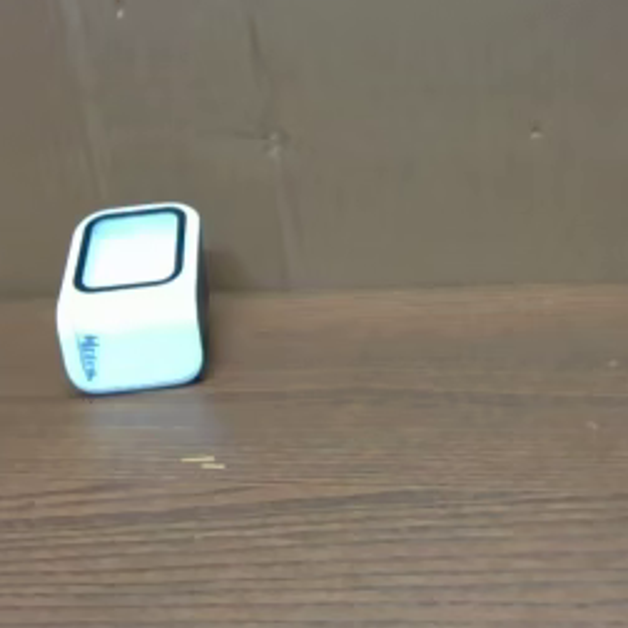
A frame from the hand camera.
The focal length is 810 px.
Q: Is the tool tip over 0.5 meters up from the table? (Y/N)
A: N
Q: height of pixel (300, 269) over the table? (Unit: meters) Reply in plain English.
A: Relative to the table, the height of pixel (300, 269) is 0.017 meters.
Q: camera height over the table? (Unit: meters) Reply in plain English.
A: The lens's height over the table is 0.257 meters.
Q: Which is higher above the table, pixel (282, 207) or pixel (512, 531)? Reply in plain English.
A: The one that's higher is pixel (282, 207).
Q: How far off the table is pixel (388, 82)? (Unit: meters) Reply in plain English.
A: Measured up from the table, pixel (388, 82) is at 0.158 meters.
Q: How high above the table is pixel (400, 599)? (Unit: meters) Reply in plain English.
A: Relative to the table, the height of pixel (400, 599) is 0.000 meters.
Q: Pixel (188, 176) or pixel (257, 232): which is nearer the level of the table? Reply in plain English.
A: The one that's lower is pixel (257, 232).
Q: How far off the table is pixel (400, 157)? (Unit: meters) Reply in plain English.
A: Pixel (400, 157) is 0.103 meters above the table.
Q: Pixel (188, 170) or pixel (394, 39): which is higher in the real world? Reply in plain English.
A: The one that's higher is pixel (394, 39).
